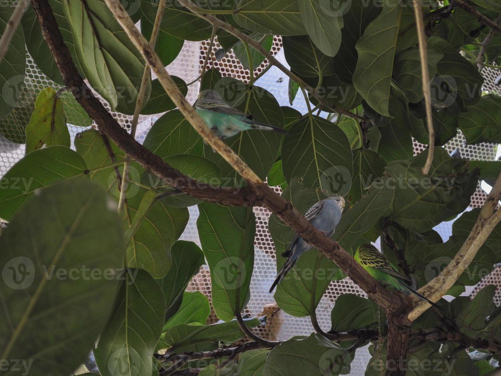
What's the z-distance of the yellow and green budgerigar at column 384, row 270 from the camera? About 0.880 m
